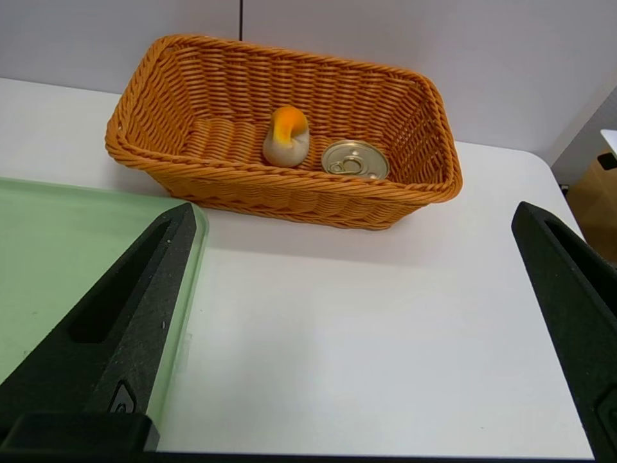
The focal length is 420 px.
(1) More than 76 centimetres between the camera and the orange basket at (x=286, y=186)?
Solution: No.
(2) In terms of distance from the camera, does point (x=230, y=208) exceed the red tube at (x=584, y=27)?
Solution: Not in the image.
(3) Between point (x=331, y=299) and point (x=596, y=413), what's the distance in centimetres?
Solution: About 28.4 centimetres.
(4) Need the farther of point (x=529, y=44) and point (x=596, y=168) from the camera.
Solution: Point (x=596, y=168).
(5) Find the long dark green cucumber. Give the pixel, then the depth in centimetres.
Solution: Not in frame.
